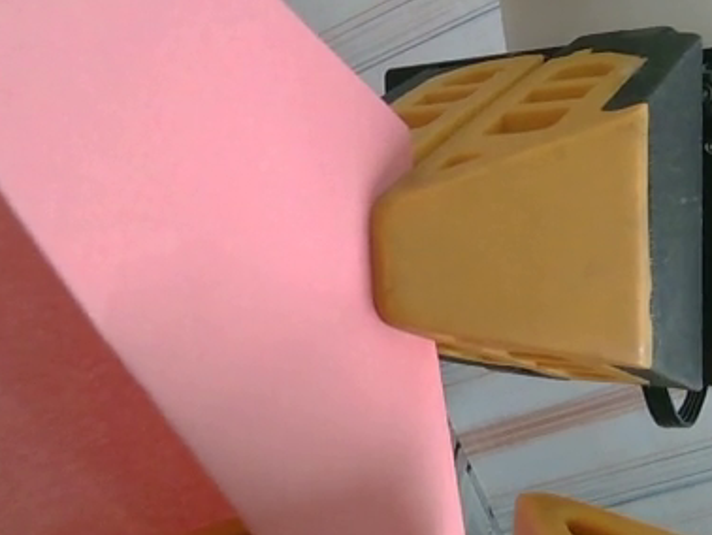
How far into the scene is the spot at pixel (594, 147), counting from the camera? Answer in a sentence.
The camera sees the spot at pixel (594, 147) at a depth of 8.6cm.
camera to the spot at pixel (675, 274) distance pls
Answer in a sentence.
In camera coordinates, the spot at pixel (675, 274) has a depth of 10.1cm.
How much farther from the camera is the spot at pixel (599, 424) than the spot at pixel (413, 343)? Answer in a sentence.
The distance from the camera to the spot at pixel (599, 424) exceeds that to the spot at pixel (413, 343) by 64.6cm.
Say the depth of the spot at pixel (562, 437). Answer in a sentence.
Measured from the camera, the spot at pixel (562, 437) is 75.8cm away.
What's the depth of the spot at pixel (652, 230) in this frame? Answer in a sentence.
Along the camera's viewing axis, the spot at pixel (652, 230) is 9.0cm out.
